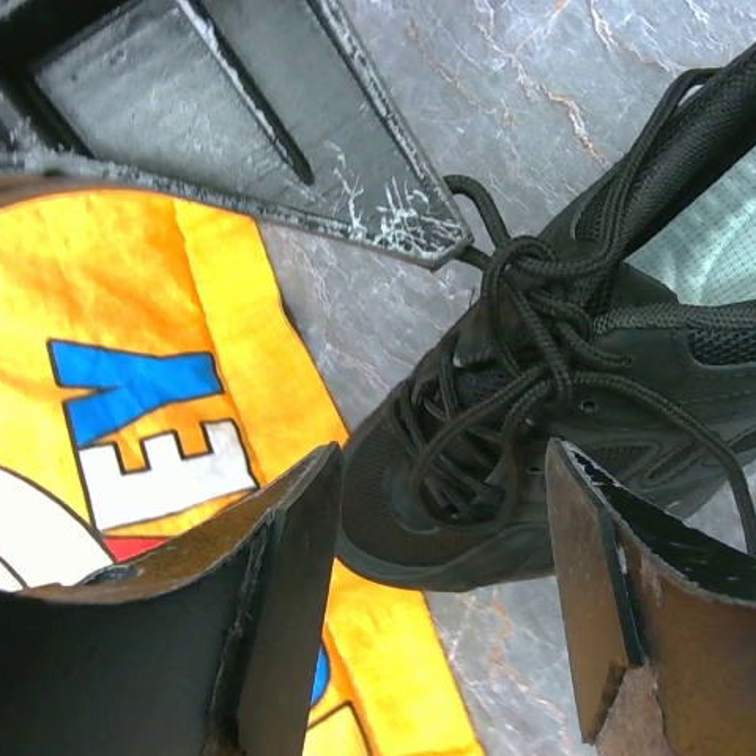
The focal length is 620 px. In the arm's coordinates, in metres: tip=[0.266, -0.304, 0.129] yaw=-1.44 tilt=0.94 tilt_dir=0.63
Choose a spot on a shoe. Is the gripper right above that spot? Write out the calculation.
Shoe: pixel (745, 282)
Spot straight below the gripper: (488, 444)
Error right in the image ≈ 0.054 m
Error up in the image ≈ 0.043 m
Image right, in the arm's axes = (cos(yaw), sin(yaw)) = (cos(-1.44), sin(-1.44)) = (0.130, -0.991)
Image up, in the arm's axes = (-sin(yaw), cos(yaw)) = (0.991, 0.130)
Move = error right * image right + error up * image up = 0.054 * (0.130, -0.991) + 0.043 * (0.991, 0.130) = (0.050, -0.048) m
New position = tip + move = (0.266, -0.304) + (0.050, -0.048) = (0.316, -0.352) m
Length of the move = sqrt(0.050^2 + (-0.048)^2) = 0.069 m
Lined up (within 0.02 m)? 0.069 >= 0.02, so no
